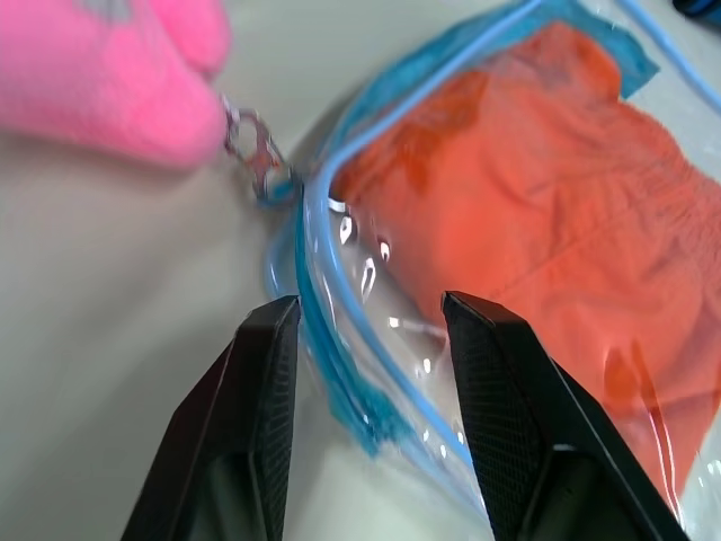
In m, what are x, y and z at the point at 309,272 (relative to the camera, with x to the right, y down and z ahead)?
(-0.012, 0.001, 0.123)

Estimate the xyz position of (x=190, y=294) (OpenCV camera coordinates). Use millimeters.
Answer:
(-45, 7, 122)

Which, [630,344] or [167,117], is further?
[630,344]

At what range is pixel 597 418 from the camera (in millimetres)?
61

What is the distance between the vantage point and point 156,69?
102mm

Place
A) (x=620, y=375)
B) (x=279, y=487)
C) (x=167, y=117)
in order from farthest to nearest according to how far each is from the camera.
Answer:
(x=620, y=375), (x=167, y=117), (x=279, y=487)

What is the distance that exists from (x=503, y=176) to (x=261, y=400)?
12.3 centimetres

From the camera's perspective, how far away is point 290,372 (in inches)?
3.33

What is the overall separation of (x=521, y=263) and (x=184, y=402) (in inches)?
4.55

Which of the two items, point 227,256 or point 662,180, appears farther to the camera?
point 662,180

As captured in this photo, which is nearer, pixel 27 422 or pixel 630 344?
pixel 27 422

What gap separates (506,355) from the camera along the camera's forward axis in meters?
0.069

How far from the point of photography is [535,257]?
0.149 metres

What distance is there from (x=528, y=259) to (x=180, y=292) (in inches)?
4.29

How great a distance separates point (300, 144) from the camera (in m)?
0.155

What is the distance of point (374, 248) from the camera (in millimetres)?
137

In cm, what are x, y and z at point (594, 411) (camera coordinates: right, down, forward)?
(3.3, 2.0, 6.1)

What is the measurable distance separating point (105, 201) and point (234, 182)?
1.46 inches

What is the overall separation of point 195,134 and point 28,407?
75 millimetres

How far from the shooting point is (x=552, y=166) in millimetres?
167

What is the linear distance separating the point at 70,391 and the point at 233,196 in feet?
0.225

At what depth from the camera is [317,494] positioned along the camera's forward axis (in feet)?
0.368

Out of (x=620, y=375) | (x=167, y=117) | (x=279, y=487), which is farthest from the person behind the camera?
(x=620, y=375)
